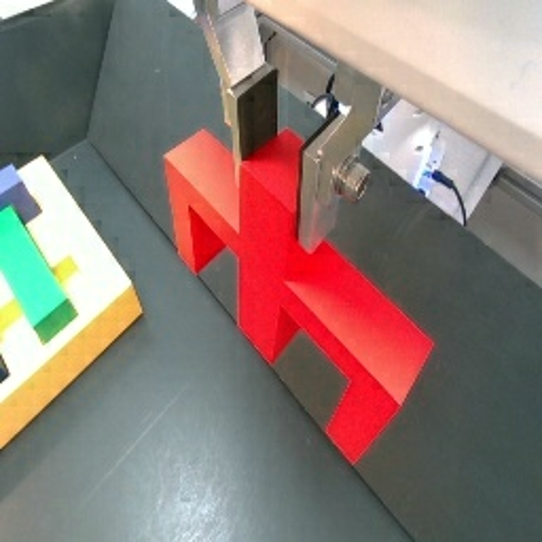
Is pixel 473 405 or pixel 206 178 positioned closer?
pixel 206 178

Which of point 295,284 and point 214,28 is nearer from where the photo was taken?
point 214,28

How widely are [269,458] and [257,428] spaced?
0.03 m

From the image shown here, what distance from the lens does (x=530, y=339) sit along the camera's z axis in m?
0.27

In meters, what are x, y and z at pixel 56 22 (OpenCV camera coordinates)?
(-0.300, -0.268, 0.471)

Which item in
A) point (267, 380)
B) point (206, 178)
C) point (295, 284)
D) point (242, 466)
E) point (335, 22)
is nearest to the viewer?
point (335, 22)

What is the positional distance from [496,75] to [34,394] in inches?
16.49

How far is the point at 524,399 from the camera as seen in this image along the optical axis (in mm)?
269

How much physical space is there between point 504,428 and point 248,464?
23.7cm

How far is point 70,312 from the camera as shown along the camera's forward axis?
13.65 inches

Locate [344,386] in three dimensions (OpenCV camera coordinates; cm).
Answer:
(8.3, 9.1, 34.5)

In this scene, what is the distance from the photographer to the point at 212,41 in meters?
0.12

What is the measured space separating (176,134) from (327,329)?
1.223ft

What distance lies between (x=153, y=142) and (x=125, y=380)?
251mm

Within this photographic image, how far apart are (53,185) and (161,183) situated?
5.53 inches

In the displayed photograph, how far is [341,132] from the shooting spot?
11.0cm

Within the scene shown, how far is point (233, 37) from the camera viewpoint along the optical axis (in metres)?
0.12

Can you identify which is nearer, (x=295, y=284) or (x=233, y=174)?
(x=295, y=284)

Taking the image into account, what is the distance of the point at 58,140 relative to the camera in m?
0.53

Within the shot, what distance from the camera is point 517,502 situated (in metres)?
0.27

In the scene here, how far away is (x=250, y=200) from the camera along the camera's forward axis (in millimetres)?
148

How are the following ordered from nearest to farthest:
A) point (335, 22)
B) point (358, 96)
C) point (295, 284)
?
point (335, 22) < point (358, 96) < point (295, 284)

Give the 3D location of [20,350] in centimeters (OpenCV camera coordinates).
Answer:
(-25.2, 6.2, 33.6)
